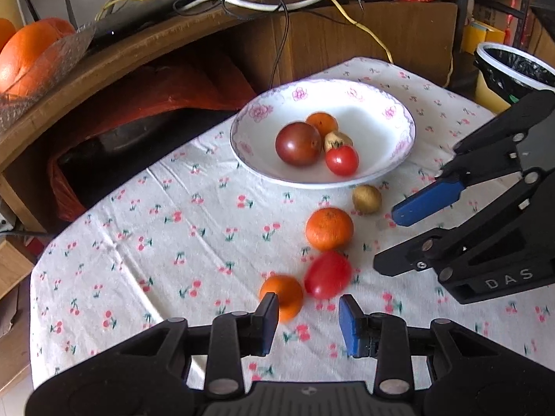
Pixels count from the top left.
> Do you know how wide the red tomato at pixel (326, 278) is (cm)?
I'd estimate 2.7 cm.
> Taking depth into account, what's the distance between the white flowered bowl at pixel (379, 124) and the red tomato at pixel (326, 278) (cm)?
Roughly 19.5 cm in a straight line.
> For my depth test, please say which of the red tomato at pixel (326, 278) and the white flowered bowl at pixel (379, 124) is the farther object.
The more distant is the white flowered bowl.
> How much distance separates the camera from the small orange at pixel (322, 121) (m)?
That's 0.268 m.
